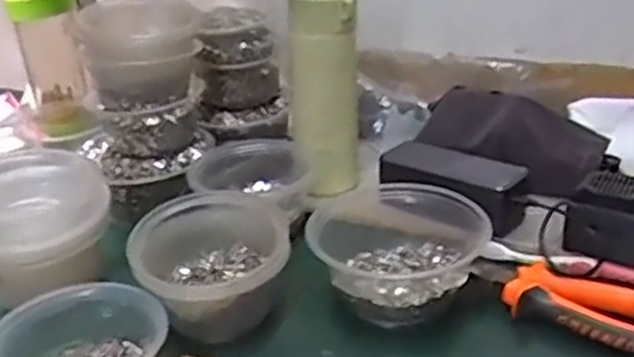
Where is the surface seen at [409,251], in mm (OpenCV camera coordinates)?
(76, 60, 599)

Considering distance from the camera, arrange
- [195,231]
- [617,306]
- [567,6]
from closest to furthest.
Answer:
[617,306] → [195,231] → [567,6]

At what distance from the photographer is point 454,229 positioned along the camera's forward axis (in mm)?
636

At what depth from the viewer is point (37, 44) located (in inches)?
32.39

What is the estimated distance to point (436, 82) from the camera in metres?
0.84

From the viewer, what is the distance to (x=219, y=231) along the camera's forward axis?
1.925ft

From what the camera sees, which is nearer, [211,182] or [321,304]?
[321,304]

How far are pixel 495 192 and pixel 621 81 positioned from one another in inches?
8.98

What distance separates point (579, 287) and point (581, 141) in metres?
0.18

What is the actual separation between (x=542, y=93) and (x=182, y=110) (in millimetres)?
381

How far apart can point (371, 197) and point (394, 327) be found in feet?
0.49

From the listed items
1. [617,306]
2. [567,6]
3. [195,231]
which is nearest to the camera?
[617,306]

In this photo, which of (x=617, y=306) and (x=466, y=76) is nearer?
(x=617, y=306)

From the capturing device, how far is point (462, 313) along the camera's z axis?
54.8 cm

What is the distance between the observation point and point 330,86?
27.02 inches

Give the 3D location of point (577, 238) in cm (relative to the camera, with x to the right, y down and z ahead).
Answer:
(20.9, 4.8, 58.7)

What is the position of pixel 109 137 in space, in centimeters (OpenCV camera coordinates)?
(-20.1, -3.9, 69.9)

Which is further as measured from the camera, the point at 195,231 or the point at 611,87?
the point at 611,87

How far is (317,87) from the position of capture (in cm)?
68.6

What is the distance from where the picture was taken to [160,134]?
0.67 m

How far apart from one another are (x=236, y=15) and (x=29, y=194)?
0.926 ft

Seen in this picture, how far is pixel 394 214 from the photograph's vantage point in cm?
65.1

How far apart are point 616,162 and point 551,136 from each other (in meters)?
0.07
